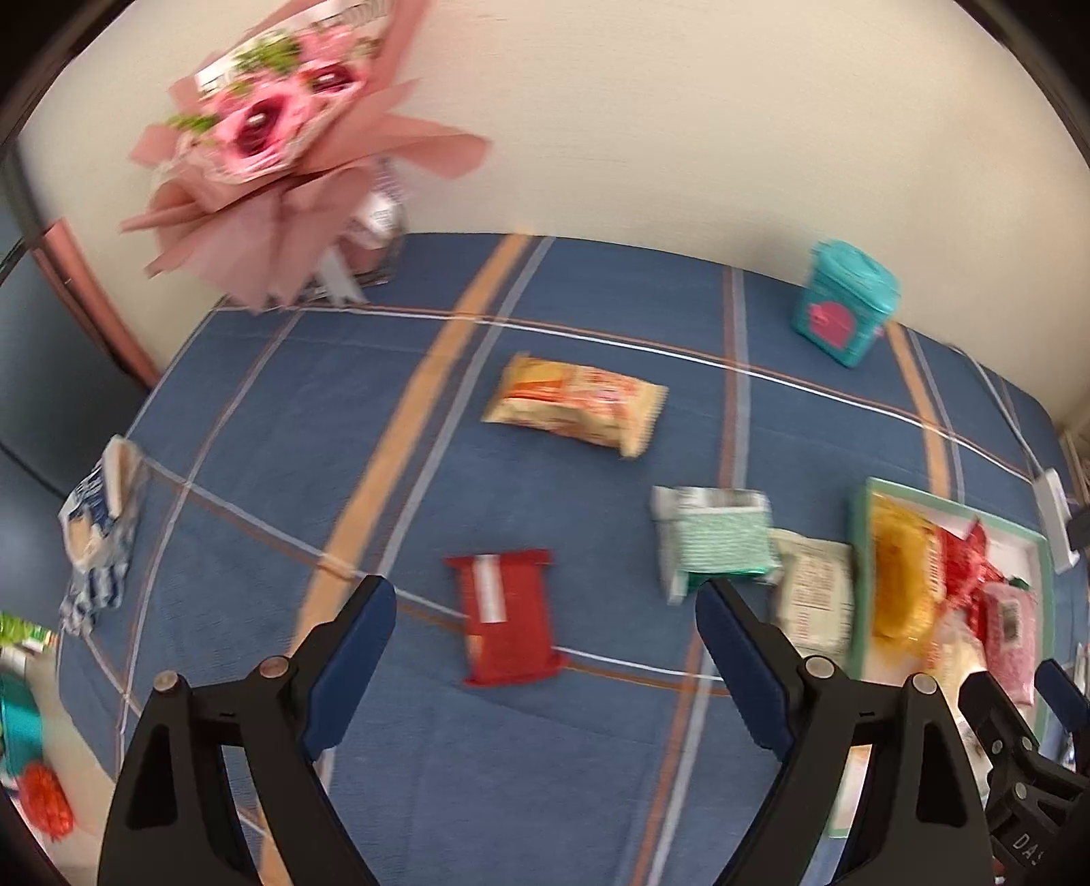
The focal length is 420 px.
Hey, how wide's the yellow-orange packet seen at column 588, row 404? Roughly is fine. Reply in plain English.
The real-world width of the yellow-orange packet seen at column 588, row 404 is close to 5 cm.
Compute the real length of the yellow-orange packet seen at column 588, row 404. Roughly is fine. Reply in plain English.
The maximum extent of the yellow-orange packet seen at column 588, row 404 is roughly 10 cm.
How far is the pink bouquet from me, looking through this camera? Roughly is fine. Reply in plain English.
The pink bouquet appears at a camera distance of 18 cm.
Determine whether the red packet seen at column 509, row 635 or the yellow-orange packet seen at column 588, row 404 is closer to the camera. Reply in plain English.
Of the red packet seen at column 509, row 635 and the yellow-orange packet seen at column 588, row 404, nearest the camera position is the red packet.
